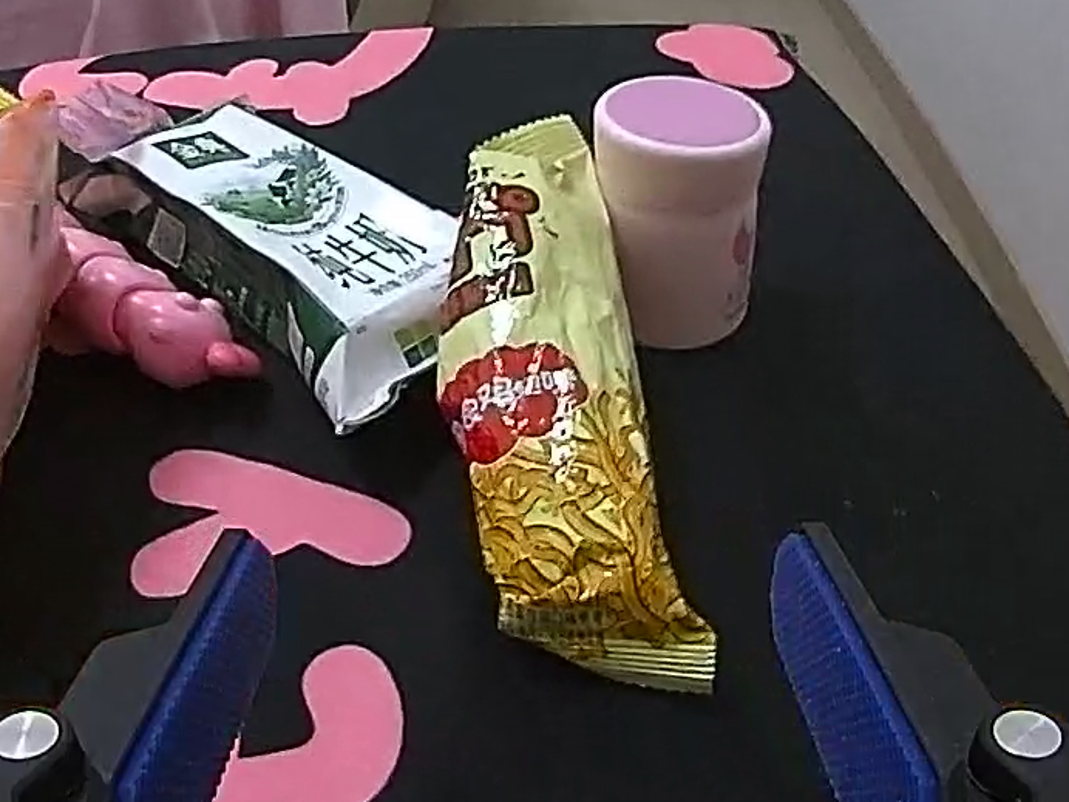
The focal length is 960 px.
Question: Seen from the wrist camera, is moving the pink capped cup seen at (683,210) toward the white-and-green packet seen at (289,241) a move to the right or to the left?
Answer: left

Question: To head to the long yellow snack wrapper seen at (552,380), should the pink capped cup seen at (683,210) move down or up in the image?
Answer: down

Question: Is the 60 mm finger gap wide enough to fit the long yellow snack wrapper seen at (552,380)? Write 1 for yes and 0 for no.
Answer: 1

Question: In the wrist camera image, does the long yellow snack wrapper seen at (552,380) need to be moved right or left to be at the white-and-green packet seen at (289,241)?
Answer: left

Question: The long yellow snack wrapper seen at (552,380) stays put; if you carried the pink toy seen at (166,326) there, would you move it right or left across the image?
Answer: right

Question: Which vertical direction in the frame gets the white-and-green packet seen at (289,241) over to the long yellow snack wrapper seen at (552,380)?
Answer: down

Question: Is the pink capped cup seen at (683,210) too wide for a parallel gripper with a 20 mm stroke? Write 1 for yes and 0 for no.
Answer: 1

